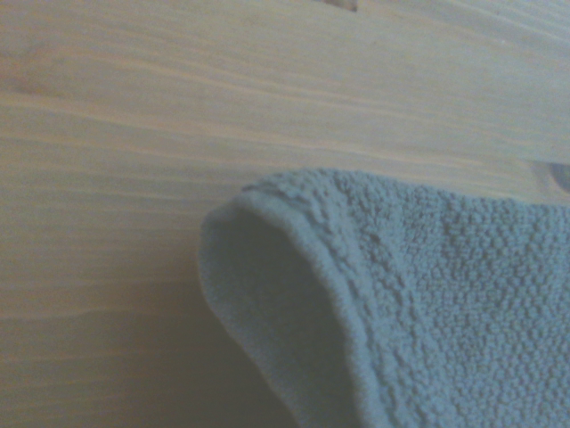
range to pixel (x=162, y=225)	15.0 cm
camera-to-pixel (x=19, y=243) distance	13.2 cm
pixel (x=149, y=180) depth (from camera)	15.1 cm
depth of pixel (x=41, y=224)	13.5 cm
